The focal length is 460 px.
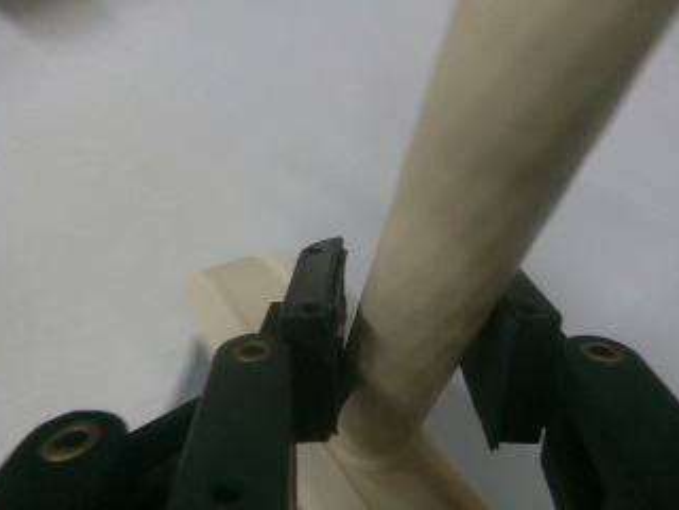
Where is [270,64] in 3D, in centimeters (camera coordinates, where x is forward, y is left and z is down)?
(27.7, 4.1, -11.4)

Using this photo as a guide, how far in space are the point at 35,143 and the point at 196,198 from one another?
0.11 meters

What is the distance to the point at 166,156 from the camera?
0.25 m

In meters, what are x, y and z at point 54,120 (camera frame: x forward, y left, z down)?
(0.272, 0.166, -0.079)

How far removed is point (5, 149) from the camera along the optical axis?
10.41 inches

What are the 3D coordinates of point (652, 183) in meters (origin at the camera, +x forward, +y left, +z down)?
(0.217, -0.151, -0.034)

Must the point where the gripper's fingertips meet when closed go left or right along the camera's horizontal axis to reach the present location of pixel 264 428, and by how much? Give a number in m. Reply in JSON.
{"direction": "left", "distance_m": 0.022}

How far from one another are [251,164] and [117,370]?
117 mm

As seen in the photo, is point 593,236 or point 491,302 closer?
point 491,302

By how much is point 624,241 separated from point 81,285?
9.92 inches

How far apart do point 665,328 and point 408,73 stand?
183 millimetres

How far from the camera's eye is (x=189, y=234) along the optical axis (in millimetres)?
227

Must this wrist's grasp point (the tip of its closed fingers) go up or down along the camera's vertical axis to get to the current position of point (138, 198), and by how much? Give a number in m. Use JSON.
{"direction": "up", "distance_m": 0.038}

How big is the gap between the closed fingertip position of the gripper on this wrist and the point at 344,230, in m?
0.11

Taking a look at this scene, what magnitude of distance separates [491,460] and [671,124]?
195 mm

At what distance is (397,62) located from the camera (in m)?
0.27

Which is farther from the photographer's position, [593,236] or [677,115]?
[677,115]

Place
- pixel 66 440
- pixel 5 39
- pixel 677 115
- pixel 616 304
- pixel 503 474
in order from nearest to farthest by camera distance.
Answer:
pixel 66 440, pixel 503 474, pixel 616 304, pixel 677 115, pixel 5 39

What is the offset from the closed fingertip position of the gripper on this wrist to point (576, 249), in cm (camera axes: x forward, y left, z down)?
(9.3, -9.5, -1.1)

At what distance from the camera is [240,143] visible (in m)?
0.25

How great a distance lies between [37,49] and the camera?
0.30 meters

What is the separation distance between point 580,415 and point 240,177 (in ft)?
0.68

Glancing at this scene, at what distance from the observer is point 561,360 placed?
70mm

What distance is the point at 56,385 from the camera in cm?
19.9

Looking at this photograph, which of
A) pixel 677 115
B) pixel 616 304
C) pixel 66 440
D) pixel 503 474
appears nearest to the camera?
pixel 66 440

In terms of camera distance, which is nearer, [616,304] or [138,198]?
[616,304]

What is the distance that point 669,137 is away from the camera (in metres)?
0.23
